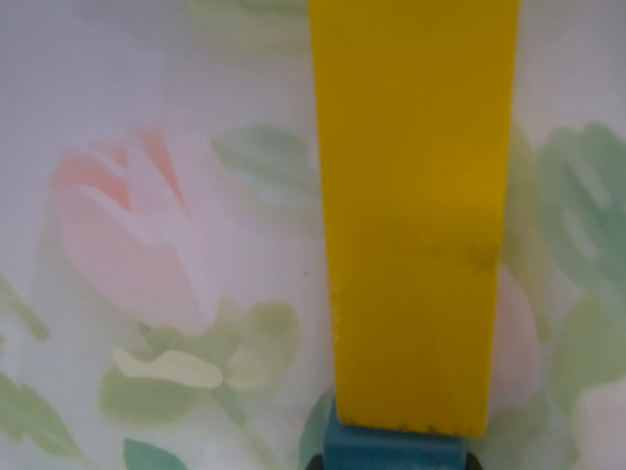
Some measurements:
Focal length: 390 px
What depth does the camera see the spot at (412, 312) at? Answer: 68 mm
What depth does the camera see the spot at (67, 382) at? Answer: 121 mm
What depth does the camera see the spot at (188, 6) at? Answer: 77 mm
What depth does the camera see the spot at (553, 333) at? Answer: 73 mm
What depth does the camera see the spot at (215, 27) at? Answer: 76 mm
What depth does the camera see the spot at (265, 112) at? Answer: 78 mm
